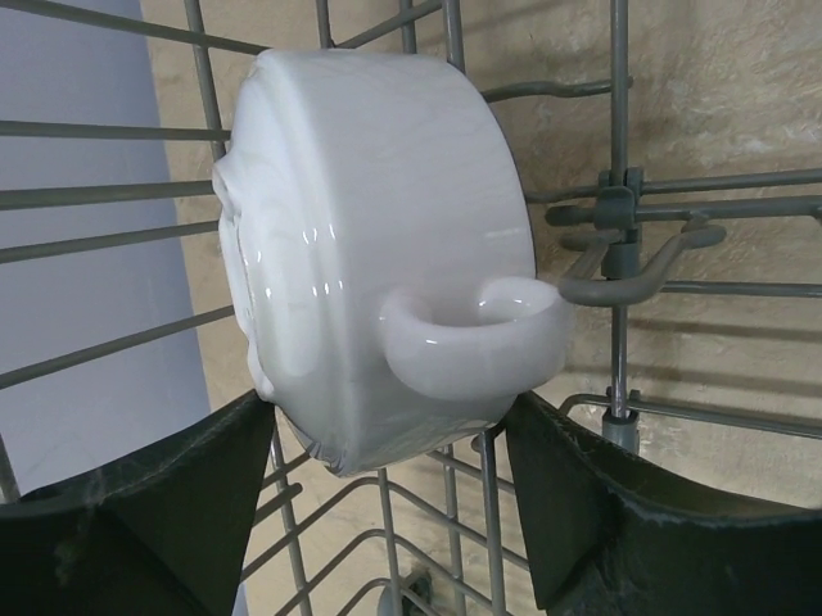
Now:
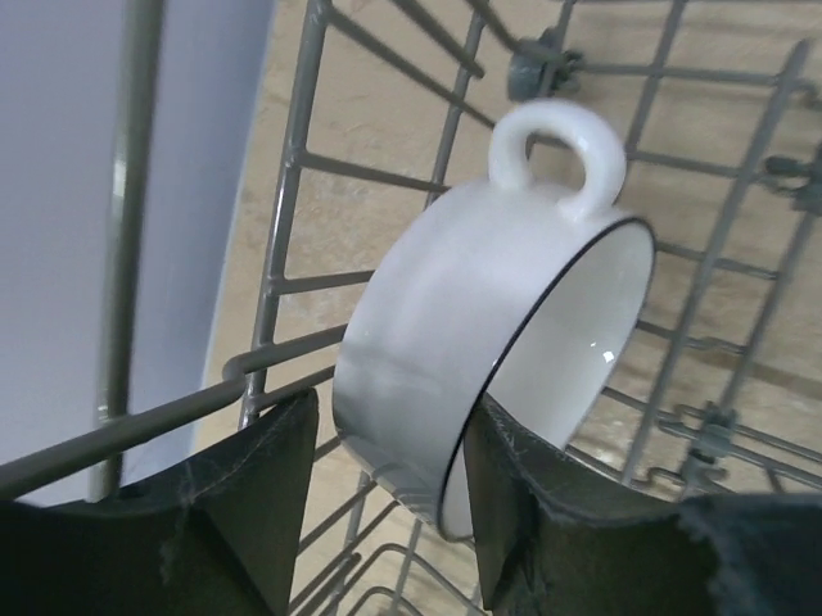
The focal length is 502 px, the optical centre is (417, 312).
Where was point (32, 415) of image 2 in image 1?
[41, 439]
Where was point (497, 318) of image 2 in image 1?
moved
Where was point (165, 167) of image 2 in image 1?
[93, 182]
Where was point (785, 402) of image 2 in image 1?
[737, 145]
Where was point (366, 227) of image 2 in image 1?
hidden
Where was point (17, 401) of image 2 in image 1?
[19, 428]
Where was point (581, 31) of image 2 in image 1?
out of view
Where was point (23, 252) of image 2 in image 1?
out of view
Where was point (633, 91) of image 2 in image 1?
out of view
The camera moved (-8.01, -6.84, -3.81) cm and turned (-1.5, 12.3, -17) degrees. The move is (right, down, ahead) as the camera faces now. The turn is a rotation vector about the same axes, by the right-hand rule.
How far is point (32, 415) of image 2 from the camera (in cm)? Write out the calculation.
Same point in image 1: (41, 439)
Lens distortion: small
With the camera's turn undone = (41, 439) rotated by (1.5, -12.3, 17) degrees = (-186, 293)
Parallax in x = -186 - 32 = -218 px
Pixels from centre = -186 - 417 = -603 px
Depth = (focal length * move right - pixels from centre * move ahead) / parallax = (502 * (-8.01) - (-603) * (-3.81)) / (-218) = (-4021.02 - 2297.43) / (-218) = -6318.45 / (-218) = 29.0 cm
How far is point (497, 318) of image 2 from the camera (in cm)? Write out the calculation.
Same point in image 1: it moved, so can't triangulate
Depth by eye ≈ 11.0 cm
